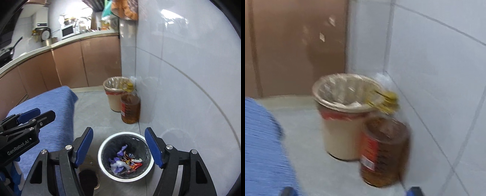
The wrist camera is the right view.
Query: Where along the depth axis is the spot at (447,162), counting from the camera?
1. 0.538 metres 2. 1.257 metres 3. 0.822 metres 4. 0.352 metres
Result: 1. 0.538 metres
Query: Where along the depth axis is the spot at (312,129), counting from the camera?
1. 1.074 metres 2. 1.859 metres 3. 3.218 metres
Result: 1. 1.074 metres
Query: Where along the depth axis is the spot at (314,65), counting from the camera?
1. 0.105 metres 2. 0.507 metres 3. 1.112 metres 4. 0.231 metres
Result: 3. 1.112 metres
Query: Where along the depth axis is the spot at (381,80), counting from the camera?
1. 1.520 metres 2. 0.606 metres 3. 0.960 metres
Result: 3. 0.960 metres
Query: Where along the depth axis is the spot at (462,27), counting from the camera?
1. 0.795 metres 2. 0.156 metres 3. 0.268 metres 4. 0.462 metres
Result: 4. 0.462 metres
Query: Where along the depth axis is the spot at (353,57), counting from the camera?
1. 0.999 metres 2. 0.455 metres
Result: 1. 0.999 metres
